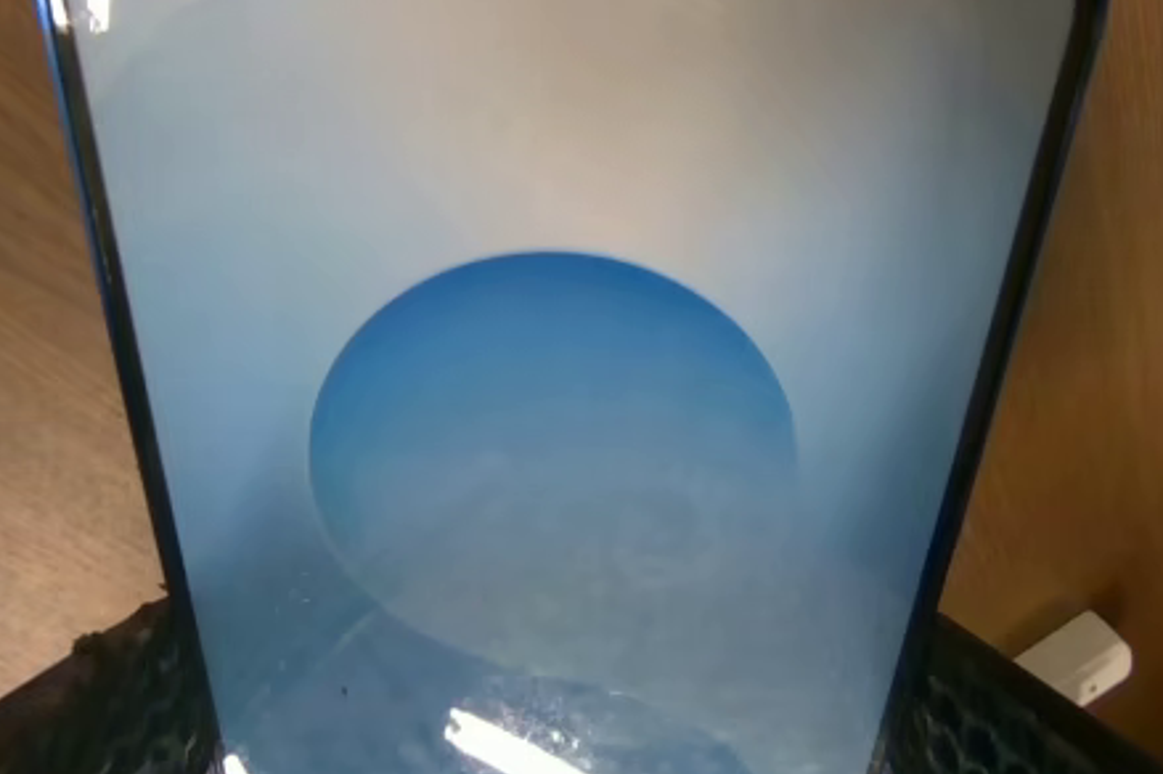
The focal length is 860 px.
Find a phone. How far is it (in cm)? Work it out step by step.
Location: (570, 149)
Opposite edges: (115, 347), (1008, 347)
Size in the image = 1008 − 115 = 893 px
True size ≈ 7.3 cm
Distance = focal length × true size / size in the image = 860 × 7.3 / 893 = 7.0 cm
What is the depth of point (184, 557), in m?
0.08
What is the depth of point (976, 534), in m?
0.41
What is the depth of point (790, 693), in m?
0.09
